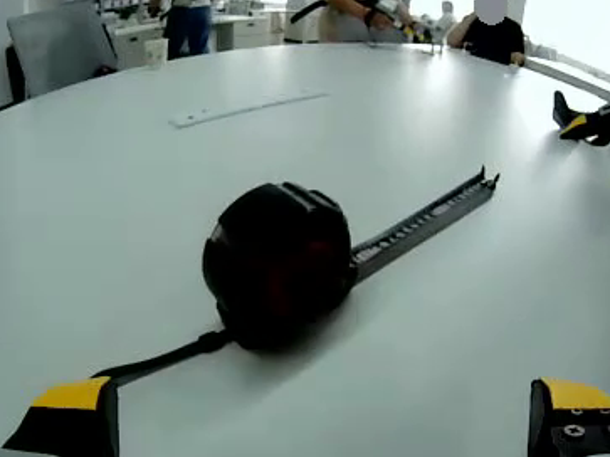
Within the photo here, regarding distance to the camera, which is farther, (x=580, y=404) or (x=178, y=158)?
(x=178, y=158)

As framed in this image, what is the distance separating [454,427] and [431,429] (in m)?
0.015

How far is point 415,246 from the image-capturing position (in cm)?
29.8

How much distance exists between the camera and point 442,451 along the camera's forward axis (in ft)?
0.519

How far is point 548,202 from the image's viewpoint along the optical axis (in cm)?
35.7

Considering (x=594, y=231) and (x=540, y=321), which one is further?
(x=594, y=231)

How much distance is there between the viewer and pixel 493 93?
0.775m

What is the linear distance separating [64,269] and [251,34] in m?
3.610

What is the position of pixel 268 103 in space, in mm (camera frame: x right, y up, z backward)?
(-69, 225, -609)

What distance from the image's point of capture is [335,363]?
0.693ft

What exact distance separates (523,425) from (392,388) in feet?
0.293

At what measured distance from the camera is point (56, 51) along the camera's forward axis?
38.47 inches

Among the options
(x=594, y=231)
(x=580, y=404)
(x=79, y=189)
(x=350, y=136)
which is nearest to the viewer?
(x=580, y=404)

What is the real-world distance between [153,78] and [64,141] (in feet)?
1.348

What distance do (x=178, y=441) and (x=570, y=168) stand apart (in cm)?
60.1

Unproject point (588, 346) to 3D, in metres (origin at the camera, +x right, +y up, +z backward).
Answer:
(0.215, -0.095, -0.195)

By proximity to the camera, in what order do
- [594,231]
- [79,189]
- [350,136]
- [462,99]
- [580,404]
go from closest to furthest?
[580,404] < [594,231] < [79,189] < [350,136] < [462,99]

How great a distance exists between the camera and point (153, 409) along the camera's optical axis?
0.182 m

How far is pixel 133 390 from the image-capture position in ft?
0.622

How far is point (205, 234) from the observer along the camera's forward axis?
0.313 metres

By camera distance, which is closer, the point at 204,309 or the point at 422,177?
the point at 204,309

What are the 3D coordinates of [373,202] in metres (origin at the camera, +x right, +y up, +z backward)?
(0.069, 0.026, -0.352)

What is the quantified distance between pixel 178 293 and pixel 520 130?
628mm
